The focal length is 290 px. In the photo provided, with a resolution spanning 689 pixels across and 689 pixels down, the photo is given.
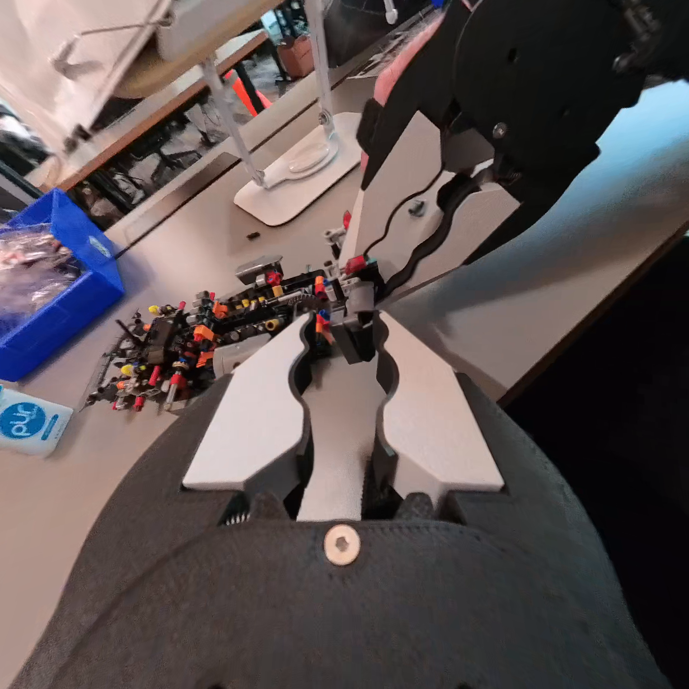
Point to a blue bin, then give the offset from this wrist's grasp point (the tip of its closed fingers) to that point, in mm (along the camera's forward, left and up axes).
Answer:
(76, 286), offset (211, 336, 57)

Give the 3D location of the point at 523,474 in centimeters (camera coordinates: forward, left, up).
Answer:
(6.4, -4.0, -2.9)

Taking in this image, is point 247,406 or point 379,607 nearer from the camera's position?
point 379,607

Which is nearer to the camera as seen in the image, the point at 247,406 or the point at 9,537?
the point at 247,406

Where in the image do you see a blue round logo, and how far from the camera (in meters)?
(26, 421), 0.273 meters

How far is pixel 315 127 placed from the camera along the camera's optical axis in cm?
47.7

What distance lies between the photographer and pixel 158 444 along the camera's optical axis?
0.233ft

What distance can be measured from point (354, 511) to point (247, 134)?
71.7 centimetres

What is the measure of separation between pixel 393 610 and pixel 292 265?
0.29 m

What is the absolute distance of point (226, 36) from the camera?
25.9 cm

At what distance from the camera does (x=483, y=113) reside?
122 millimetres

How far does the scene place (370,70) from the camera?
0.52 m

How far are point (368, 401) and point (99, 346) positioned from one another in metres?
0.37

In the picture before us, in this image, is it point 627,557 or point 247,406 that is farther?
point 627,557

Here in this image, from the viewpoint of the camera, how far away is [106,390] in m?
0.26

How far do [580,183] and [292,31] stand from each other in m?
5.09

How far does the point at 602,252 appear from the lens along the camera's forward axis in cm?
18.5

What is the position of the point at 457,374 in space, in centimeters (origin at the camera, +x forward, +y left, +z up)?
(9.3, -3.6, -1.0)

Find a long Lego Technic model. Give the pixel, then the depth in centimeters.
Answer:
(238,328), 23.2 centimeters

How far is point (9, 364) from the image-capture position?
1.212 feet
